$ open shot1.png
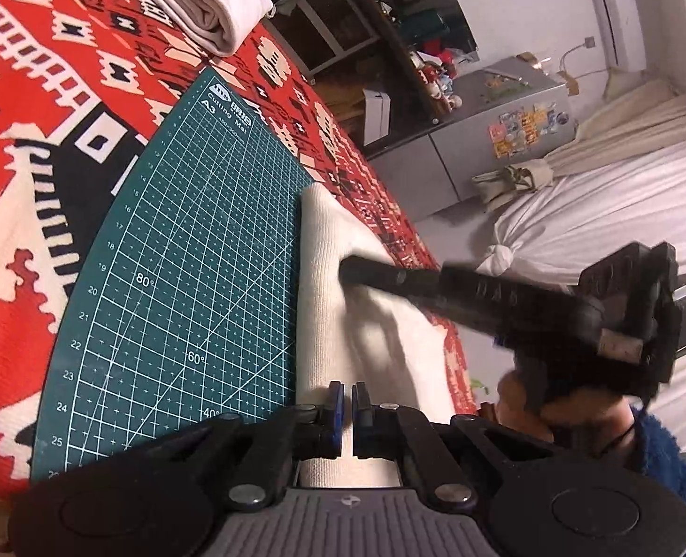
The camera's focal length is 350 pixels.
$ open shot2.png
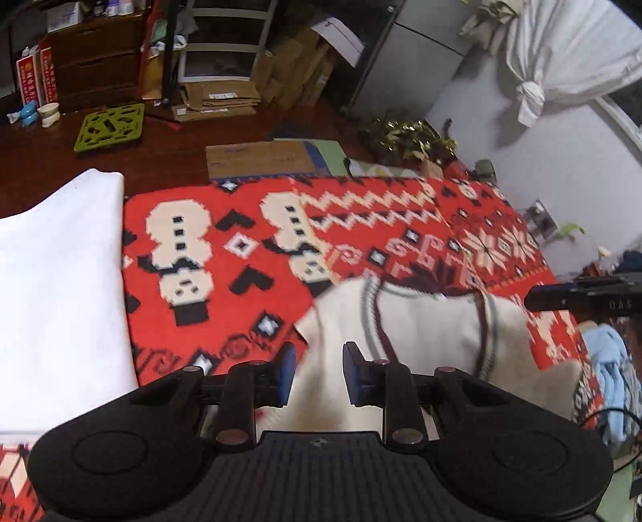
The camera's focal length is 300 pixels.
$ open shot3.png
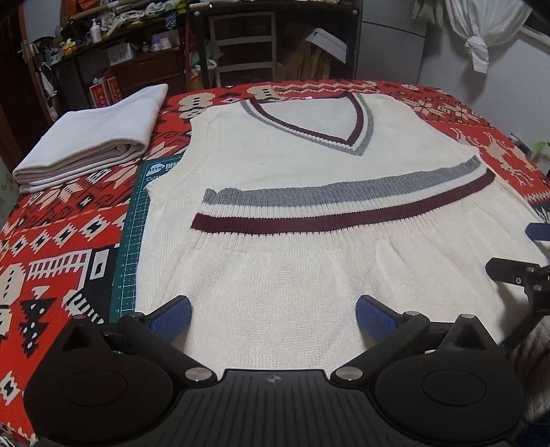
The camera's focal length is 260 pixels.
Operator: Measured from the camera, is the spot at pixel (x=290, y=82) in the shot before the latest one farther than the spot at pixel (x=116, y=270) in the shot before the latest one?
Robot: Yes.
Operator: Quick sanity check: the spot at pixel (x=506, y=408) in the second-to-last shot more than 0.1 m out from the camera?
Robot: No.
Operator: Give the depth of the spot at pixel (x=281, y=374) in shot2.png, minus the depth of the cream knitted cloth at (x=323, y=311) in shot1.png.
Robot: -0.095 m.
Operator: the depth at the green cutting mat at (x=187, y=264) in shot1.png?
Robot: 0.141 m.
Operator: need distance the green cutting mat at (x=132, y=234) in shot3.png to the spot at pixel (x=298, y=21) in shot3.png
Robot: 1.779 m.
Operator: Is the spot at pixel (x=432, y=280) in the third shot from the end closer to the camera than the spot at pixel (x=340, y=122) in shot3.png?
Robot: Yes.
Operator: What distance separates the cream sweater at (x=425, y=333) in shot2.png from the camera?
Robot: 0.305 m.
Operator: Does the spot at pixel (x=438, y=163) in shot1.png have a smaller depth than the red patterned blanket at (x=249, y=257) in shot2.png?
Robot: No.
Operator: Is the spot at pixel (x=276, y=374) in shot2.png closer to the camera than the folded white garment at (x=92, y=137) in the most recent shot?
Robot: Yes.
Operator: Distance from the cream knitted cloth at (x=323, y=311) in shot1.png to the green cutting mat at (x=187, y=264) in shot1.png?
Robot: 0.084 m.
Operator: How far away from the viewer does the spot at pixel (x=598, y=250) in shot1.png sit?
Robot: 1.310 m.
